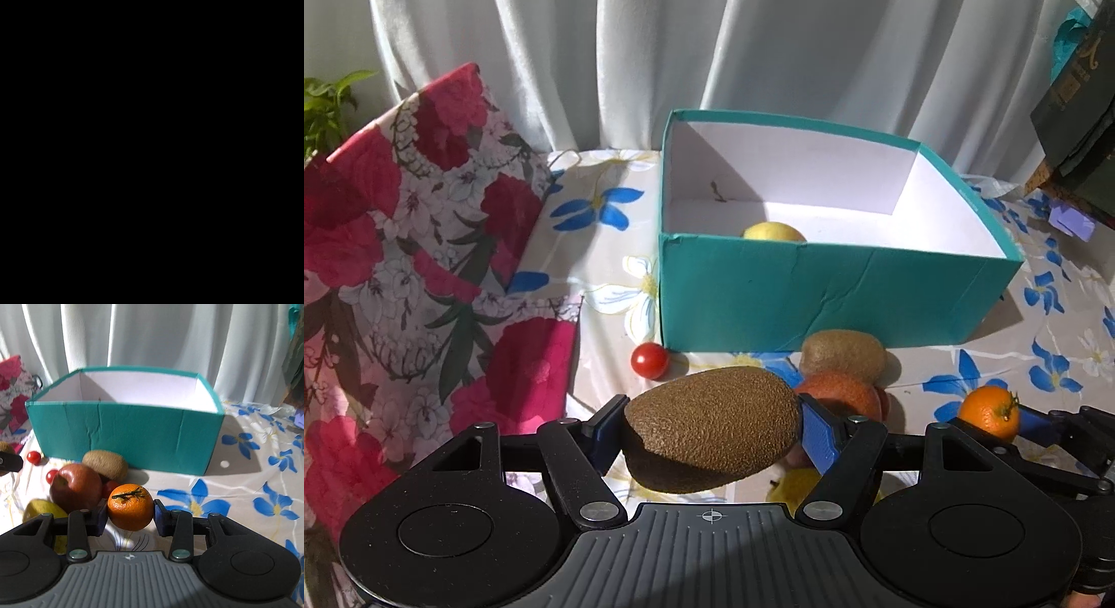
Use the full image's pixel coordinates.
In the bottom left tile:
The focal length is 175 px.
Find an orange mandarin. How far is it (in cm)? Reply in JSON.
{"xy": [130, 507], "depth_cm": 11.3}
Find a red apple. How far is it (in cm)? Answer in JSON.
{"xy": [76, 489], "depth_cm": 18.7}
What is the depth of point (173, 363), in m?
0.46
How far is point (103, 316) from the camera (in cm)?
36.0
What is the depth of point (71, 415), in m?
0.22
